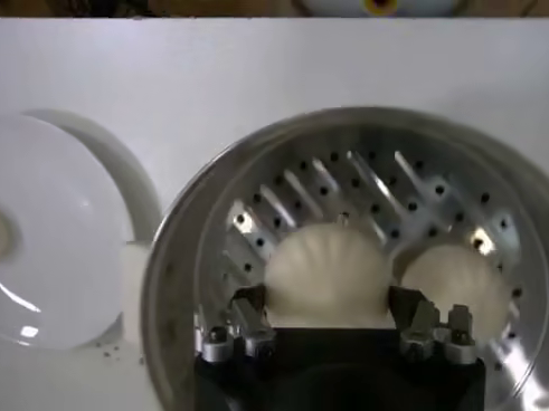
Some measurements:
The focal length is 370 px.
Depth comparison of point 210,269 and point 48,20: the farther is point 48,20.
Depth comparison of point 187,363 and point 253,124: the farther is point 253,124.
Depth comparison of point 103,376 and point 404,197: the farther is point 103,376.
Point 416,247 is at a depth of 27 cm.
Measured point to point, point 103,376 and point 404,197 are 52 cm apart.
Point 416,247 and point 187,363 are 19 cm apart.
